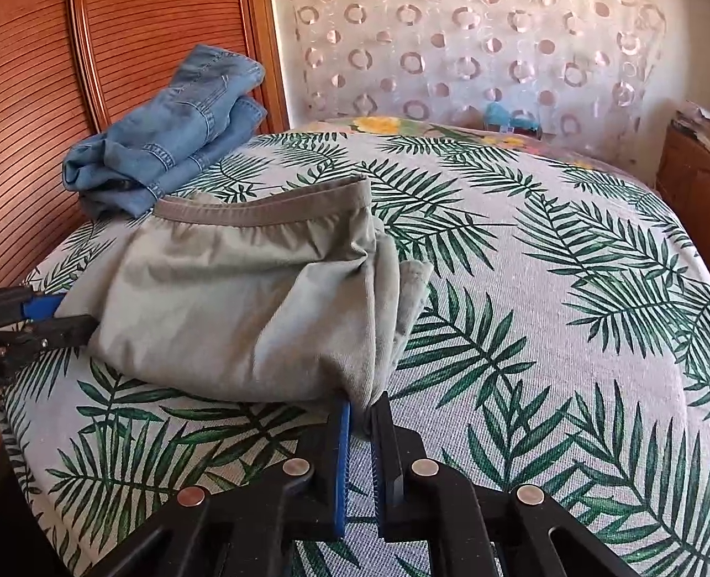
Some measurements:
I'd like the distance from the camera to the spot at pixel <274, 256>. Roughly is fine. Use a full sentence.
Measured from the camera, the spot at pixel <274, 256> is 7 in away.
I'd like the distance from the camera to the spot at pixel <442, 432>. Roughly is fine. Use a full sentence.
Measured from the camera, the spot at pixel <442, 432> is 5 in away.
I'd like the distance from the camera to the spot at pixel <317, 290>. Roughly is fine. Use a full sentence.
Measured from the camera, the spot at pixel <317, 290> is 7 in away.
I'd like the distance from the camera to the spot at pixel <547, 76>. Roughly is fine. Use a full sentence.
Measured from the camera, the spot at pixel <547, 76> is 56 in away.
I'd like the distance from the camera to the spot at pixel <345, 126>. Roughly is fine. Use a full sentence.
Measured from the camera, the spot at pixel <345, 126> is 50 in away.
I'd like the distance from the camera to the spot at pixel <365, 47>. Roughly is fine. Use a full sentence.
Measured from the camera, the spot at pixel <365, 47> is 68 in away.
